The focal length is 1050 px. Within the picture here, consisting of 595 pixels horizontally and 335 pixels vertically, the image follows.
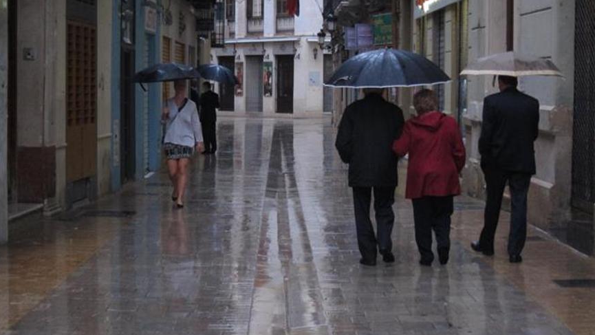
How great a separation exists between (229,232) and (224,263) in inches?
85.0

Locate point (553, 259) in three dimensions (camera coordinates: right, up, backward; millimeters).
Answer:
(2547, -918, -10450)

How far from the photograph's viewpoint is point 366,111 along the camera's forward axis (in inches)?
392

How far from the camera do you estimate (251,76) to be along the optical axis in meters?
63.8

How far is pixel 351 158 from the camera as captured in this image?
32.8ft

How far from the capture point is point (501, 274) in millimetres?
9638

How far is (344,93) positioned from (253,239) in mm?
32593

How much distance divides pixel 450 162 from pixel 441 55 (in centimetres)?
1133

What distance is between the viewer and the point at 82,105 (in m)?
14.9

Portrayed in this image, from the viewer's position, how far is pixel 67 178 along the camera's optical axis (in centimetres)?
1397

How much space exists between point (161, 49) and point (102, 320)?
15216 millimetres

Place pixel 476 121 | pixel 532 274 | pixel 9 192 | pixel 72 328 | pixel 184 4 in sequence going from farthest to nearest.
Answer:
pixel 184 4, pixel 476 121, pixel 9 192, pixel 532 274, pixel 72 328

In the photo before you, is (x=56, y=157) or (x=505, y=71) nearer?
(x=505, y=71)

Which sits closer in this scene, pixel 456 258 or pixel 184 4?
pixel 456 258

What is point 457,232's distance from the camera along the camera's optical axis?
12341 millimetres

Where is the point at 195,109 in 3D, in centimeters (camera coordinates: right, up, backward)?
(-141, 81, -1449)

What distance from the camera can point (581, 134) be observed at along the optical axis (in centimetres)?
1161

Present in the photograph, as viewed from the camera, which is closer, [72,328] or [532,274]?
[72,328]

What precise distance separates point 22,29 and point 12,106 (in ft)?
3.22

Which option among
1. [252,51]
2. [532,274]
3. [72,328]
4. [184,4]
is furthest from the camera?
[252,51]

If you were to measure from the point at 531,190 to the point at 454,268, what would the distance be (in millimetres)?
3125

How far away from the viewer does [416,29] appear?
2369 cm

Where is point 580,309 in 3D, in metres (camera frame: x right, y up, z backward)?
(2.20, -1.11, -8.18)
